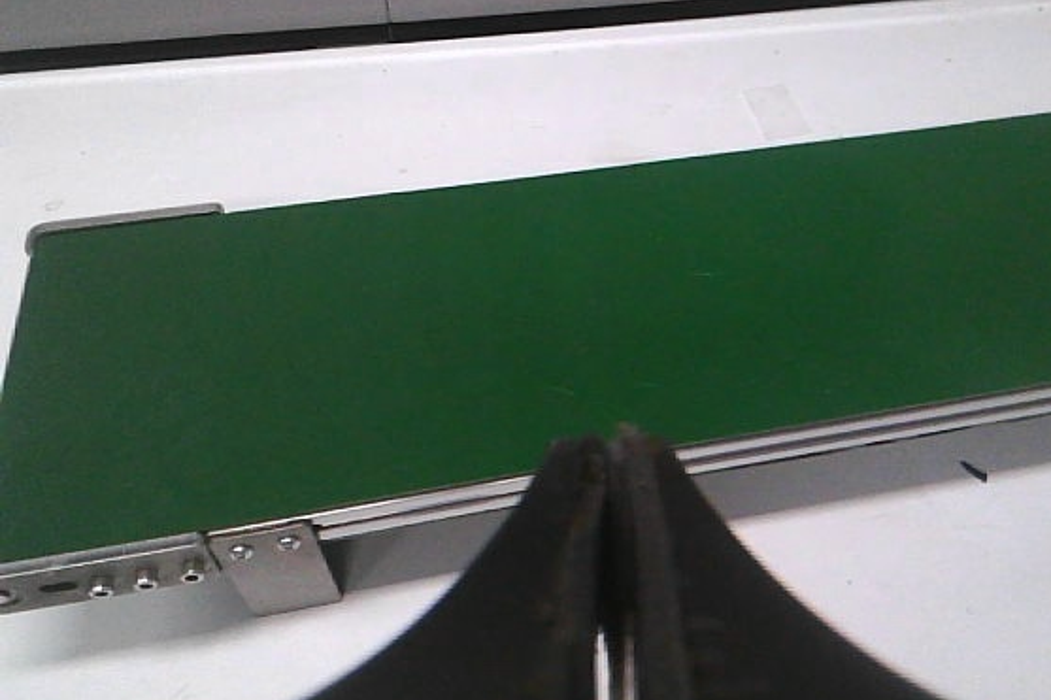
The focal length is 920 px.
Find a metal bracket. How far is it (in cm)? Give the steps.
Position in the image: (274, 565)
Endpoints: (227, 575), (324, 559)
Size in the image = √((324 − 227)² + (575 − 559)²) = 98 px
Real size ≈ 3.4 cm
Depth = focal length × real size / size in the image = 920 × 3.4 / 98 = 31.9 cm
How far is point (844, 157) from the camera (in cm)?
44.2
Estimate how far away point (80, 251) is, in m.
0.39
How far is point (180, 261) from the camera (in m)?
0.39
